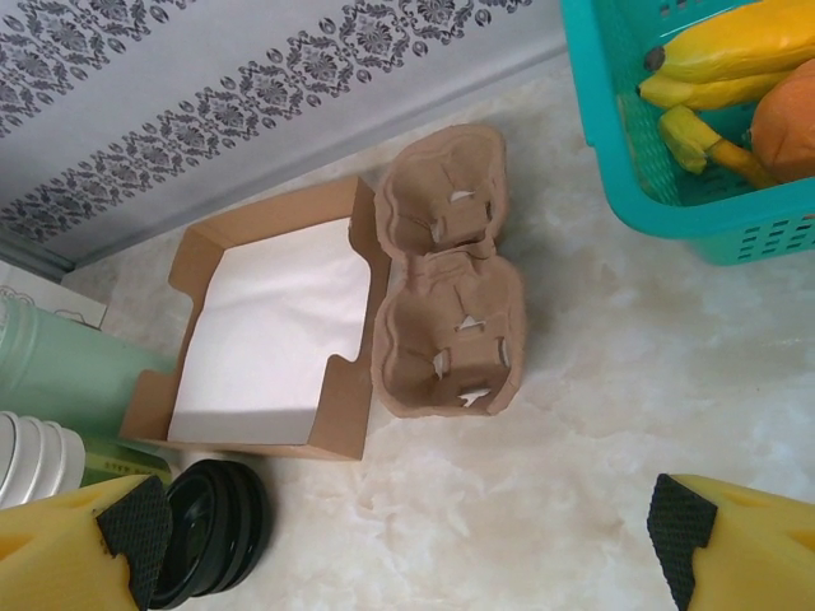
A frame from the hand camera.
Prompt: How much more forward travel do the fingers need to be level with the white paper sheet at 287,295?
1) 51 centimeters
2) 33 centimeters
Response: 2

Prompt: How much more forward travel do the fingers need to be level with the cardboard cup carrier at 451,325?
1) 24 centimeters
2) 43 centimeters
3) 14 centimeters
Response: 1

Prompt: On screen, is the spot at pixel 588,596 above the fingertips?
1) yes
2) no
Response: 2

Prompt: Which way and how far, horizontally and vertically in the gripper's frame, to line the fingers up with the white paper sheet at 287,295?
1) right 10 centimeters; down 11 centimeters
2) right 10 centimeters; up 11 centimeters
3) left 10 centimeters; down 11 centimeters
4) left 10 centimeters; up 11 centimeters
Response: 3

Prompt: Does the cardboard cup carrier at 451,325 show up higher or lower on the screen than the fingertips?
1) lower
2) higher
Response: 2

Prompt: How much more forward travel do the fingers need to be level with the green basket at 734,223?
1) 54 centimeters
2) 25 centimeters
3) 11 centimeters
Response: 3

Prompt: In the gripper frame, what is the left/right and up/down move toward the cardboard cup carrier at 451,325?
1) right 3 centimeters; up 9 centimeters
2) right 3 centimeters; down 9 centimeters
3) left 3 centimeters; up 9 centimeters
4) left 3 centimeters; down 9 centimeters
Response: 2

